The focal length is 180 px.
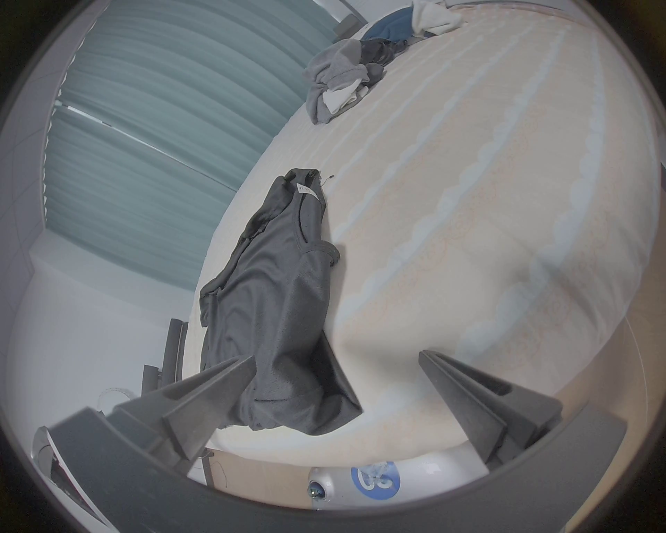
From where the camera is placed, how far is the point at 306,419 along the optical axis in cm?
9.6

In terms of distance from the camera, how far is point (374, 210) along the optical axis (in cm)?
16.1

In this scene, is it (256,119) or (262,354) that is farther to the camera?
(256,119)

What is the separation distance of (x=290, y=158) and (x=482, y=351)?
532mm

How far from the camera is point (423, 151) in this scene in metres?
0.14

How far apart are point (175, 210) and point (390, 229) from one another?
2.06 metres

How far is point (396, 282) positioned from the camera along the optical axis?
0.12 m

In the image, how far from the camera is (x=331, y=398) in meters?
0.11

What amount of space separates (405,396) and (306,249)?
0.15 meters

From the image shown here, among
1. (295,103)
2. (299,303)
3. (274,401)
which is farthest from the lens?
(295,103)

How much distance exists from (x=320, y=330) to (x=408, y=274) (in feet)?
0.26

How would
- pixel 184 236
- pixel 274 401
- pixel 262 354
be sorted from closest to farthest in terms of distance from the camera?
pixel 274 401 → pixel 262 354 → pixel 184 236

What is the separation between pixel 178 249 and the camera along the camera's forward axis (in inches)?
65.19

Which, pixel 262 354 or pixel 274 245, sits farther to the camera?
pixel 274 245

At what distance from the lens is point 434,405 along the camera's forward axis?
0.254ft

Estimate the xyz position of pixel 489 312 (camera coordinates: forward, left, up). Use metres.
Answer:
(0.075, -0.084, -0.024)

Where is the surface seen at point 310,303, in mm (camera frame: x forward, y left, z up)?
(142, 18, -29)

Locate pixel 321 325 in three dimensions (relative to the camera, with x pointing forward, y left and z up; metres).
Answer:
(0.141, 0.009, -0.048)

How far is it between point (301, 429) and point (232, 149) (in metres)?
1.75

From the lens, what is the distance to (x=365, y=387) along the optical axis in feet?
0.35

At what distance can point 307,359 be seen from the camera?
0.13 metres

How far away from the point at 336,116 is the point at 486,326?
44.8cm

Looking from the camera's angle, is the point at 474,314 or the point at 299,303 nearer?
the point at 474,314
